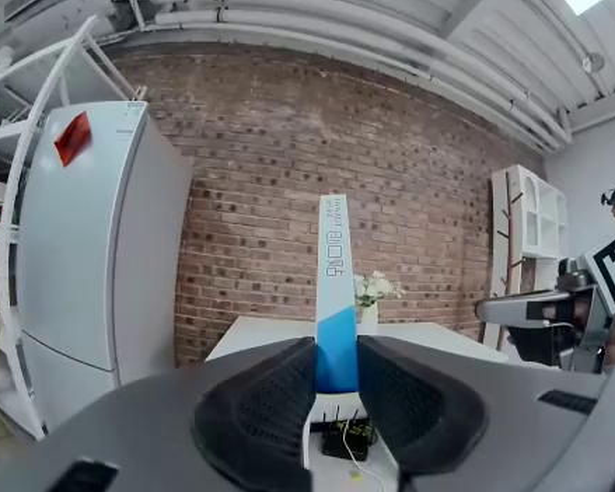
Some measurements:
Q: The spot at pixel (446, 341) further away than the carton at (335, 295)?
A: yep
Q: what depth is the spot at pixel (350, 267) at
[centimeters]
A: ~12.9 centimetres
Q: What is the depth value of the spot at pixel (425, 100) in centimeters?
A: ~135.3 centimetres
